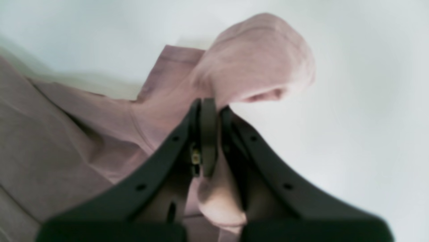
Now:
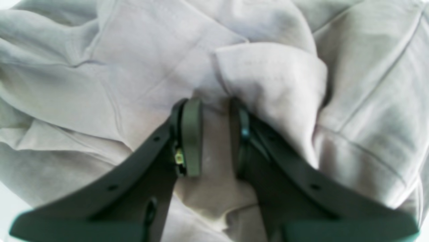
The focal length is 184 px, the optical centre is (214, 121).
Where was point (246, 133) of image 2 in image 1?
moved
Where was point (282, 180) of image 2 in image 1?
on the gripper
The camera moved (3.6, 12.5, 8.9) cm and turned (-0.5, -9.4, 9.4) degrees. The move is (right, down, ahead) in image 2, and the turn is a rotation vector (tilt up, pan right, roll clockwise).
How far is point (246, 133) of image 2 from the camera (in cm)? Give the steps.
Same point in image 1: it moved, so can't triangulate
Depth ≈ 8.3 cm
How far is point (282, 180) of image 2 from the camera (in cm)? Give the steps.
Same point in image 1: it moves with the camera, so can't triangulate
Depth ≈ 6.5 cm
